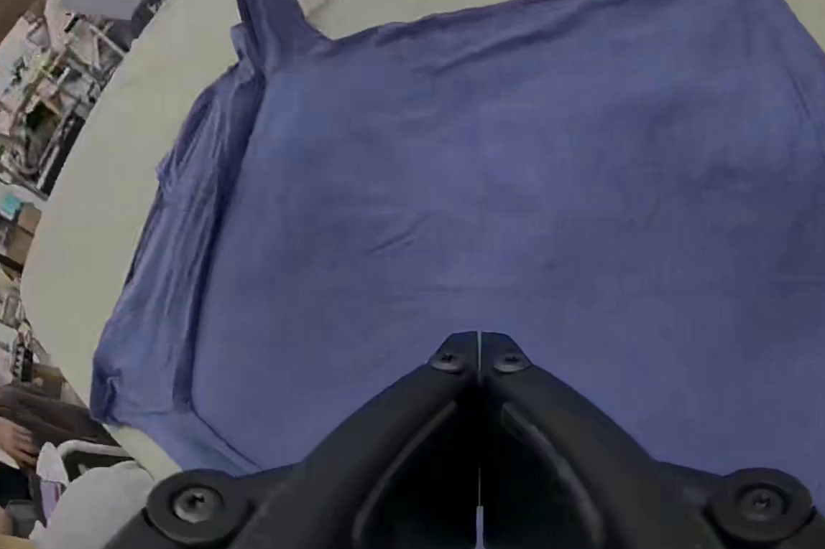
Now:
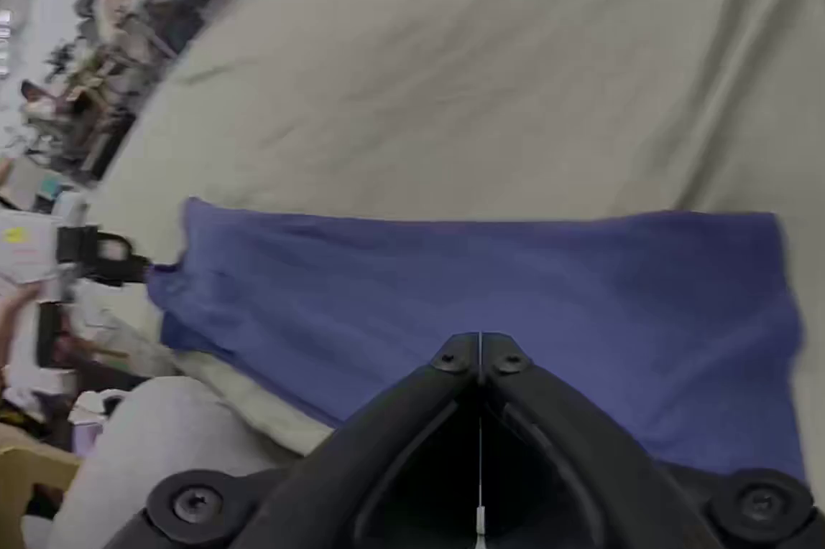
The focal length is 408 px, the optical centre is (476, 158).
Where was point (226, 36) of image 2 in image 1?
[172, 29]
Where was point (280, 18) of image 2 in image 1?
[219, 6]
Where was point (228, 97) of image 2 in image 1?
[161, 102]
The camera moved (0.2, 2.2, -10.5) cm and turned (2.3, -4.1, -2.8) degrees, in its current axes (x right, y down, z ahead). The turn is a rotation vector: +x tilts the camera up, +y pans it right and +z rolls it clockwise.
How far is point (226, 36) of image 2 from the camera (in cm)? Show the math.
In image 1: (172, 29)
Lens distortion: too large to triangulate
Depth by eye ≈ 91.9 cm
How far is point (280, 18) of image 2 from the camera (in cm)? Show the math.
In image 1: (219, 6)
Lens distortion: too large to triangulate
Depth by eye ≈ 77.9 cm
